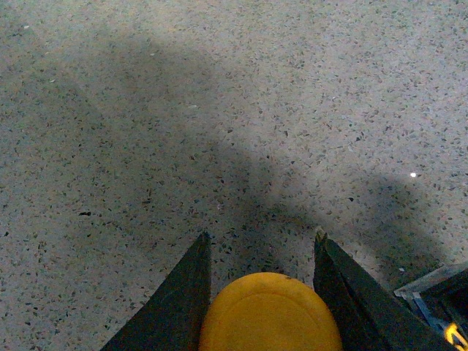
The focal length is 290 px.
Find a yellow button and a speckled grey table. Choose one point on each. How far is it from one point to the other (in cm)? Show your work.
Yellow button: at (268, 315), depth ≈ 7.4 cm
Speckled grey table: at (220, 110), depth ≈ 18.8 cm
Difference in the image plane ≈ 8.1 cm
Depth difference = 18.8 - 7.4 = 11.4 cm
Straight-line distance = √(difference in the image plane² + depth difference²) = √(8.1² + 11.4²) = 14.0 cm
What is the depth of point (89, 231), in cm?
15.9
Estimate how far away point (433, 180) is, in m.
0.16
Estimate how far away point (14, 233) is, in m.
0.16
